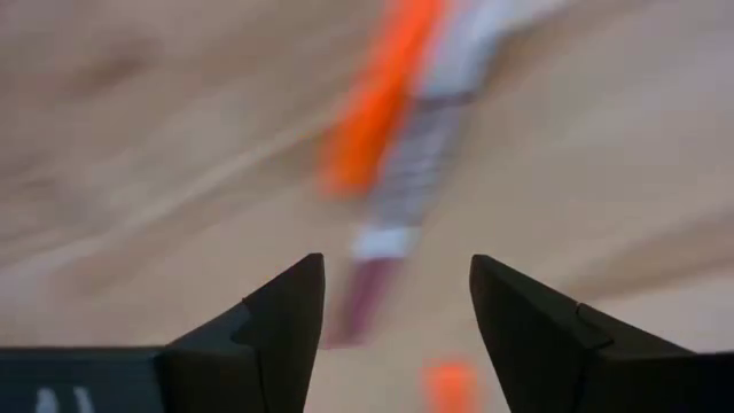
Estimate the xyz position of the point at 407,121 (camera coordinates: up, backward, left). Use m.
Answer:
(0.030, -0.128, -0.013)

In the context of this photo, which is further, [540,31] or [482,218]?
[482,218]

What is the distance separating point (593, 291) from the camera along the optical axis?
158 millimetres

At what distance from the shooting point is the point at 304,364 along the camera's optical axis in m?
0.083

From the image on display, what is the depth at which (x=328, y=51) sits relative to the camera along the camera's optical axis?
0.119 m

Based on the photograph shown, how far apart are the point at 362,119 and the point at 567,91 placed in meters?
0.069

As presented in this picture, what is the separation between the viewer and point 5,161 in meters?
0.135

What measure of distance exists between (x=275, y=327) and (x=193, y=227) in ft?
0.326

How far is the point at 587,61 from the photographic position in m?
0.119

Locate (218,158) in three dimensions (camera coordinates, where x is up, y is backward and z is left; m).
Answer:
(0.018, -0.134, 0.055)

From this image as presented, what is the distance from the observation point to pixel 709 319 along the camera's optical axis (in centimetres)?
16.4

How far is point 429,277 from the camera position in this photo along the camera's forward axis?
0.510 feet

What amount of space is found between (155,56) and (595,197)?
163mm

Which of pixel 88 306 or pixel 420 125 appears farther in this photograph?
pixel 88 306

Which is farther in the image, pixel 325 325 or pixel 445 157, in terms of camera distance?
pixel 325 325

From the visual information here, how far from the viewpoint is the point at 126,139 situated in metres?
0.131

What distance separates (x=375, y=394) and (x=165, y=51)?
173 millimetres
